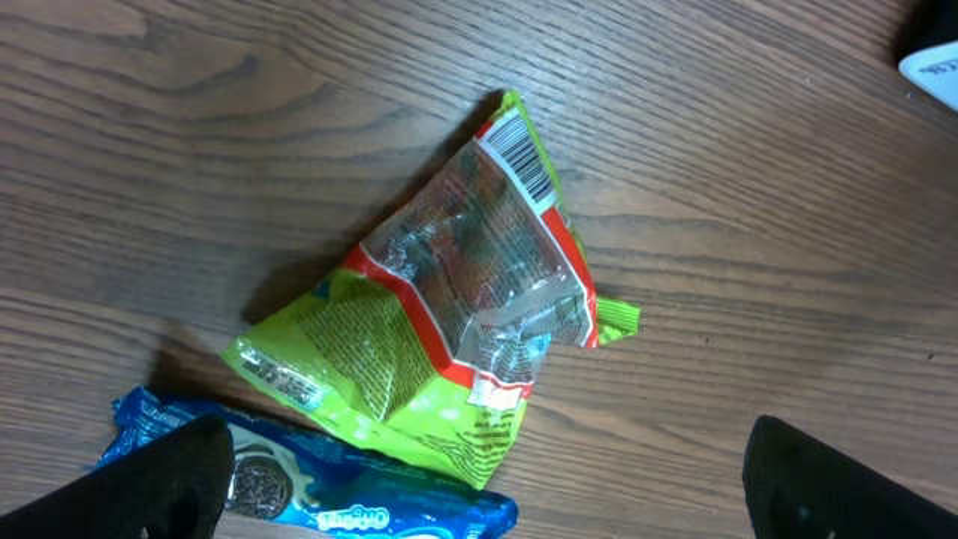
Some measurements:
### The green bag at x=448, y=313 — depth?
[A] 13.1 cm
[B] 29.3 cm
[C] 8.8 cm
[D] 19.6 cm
[D] 19.6 cm

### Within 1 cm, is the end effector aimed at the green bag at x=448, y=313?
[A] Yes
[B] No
[B] No

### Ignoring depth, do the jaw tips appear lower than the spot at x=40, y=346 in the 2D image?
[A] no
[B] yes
[B] yes

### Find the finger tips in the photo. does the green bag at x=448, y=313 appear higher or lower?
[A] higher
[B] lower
[A] higher

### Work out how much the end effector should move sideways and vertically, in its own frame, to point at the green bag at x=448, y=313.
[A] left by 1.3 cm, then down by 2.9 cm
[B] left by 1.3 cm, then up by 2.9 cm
[A] left by 1.3 cm, then down by 2.9 cm

